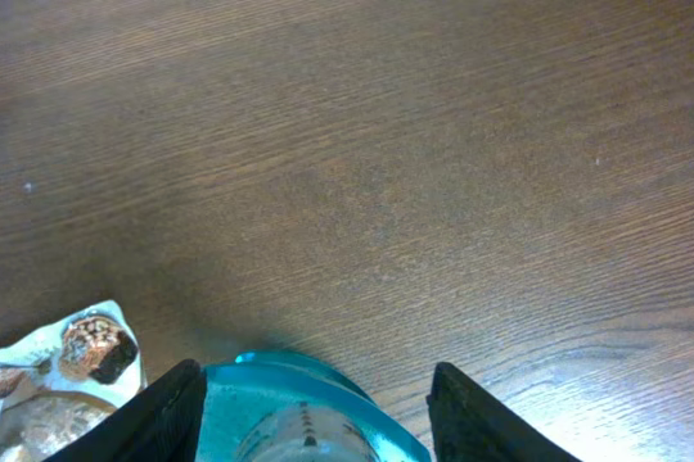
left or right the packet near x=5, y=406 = Left
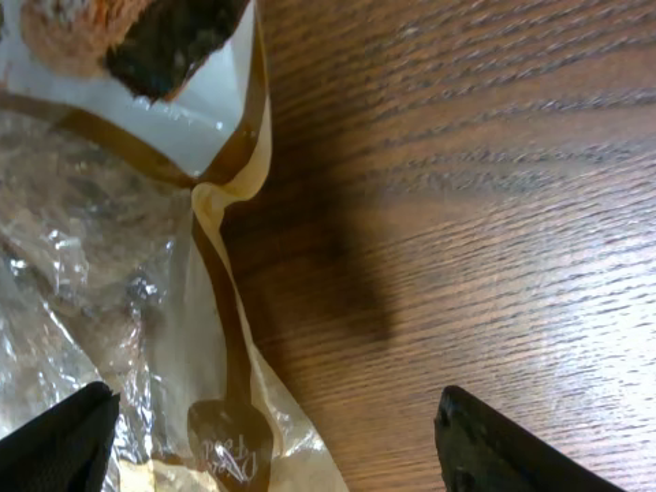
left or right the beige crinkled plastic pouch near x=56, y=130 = Left
